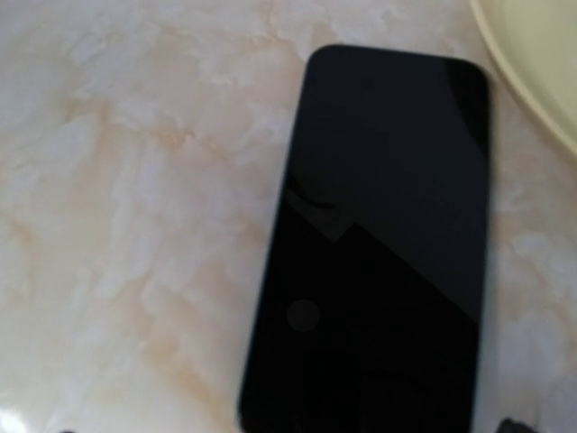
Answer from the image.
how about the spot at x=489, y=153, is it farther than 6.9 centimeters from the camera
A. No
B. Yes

B.

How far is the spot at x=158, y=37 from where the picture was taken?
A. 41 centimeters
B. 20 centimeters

B.

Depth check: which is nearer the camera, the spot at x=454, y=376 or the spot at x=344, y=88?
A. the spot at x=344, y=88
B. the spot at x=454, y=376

B.

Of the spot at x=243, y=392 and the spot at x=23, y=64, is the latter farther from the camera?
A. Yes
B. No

A.

